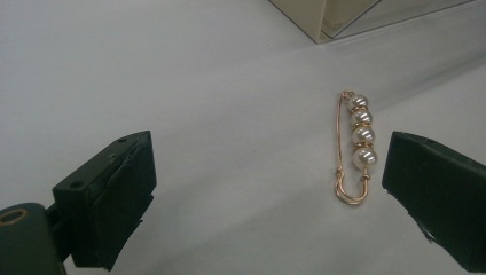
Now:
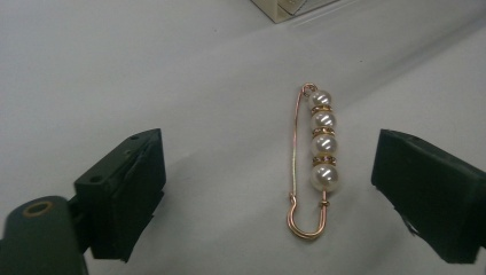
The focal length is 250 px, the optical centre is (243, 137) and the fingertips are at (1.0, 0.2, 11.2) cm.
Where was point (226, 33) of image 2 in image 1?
[271, 49]
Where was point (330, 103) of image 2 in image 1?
[367, 105]
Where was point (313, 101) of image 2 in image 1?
[353, 103]
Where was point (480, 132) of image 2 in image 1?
out of view
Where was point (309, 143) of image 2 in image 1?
[350, 134]
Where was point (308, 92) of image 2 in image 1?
[347, 97]
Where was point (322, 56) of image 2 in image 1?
[357, 72]
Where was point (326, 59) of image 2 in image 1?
[359, 73]
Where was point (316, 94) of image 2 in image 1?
[355, 98]
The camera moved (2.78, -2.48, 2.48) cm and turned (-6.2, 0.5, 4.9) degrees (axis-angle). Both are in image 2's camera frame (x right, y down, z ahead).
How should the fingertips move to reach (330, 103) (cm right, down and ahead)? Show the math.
Same point in image 1: (367, 105)
Lens distortion: small
With the camera's turn undone = (367, 105) rotated by (6.2, -0.5, -4.9) degrees = (363, 67)
Parallax in y = 67 - 103 = -36 px
Pixels from centre = 67 - 137 = -70 px
Depth = (focal length * move down - pixels from centre * move ahead) / parallax = (250 * (-2.48) - (-70) * 2.48) / (-36) = (-620 - (-173.6)) / (-36) = -446.4 / (-36) = 12.4 cm
Right of the camera = (x - centre x) * depth / focal length = (330 - 243) * 12.4 / 250 = 4.3 cm
Down from the camera = (y - centre y) * depth / focal length = (103 - 137) * 12.4 / 250 = -1.7 cm
Offset = (right, down, depth) - fingertips = (4.3, -1.7, 12.4) - (1.0, 0.2, 11.2) = (3.3, -1.9, 1.2) cm
If I closed now, would that point be between the fingertips? no
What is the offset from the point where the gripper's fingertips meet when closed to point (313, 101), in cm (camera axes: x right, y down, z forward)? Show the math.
Same point in image 1: (353, 103)
Lens distortion: small
With the camera's turn undone = (353, 103) rotated by (6.2, -0.5, -4.9) degrees = (348, 66)
Parallax in x = 348 - 313 = 35 px
Pixels from centre = 348 - 243 = 105 px
Depth = (focal length * move right - pixels from centre * move ahead) / parallax = (250 * 2.78 - 105 * 2.48) / 35 = (695 - 260.4) / 35 = 434.6 / 35 = 12.4 cm
Right of the camera = (x - centre x) * depth / focal length = (313 - 243) * 12.4 / 250 = 3.5 cm
Down from the camera = (y - centre y) * depth / focal length = (101 - 137) * 12.4 / 250 = -1.8 cm
Offset = (right, down, depth) - fingertips = (3.5, -1.8, 12.4) - (1.0, 0.2, 11.2) = (2.5, -2.0, 1.2) cm
If I closed now, would that point be between the fingertips? no
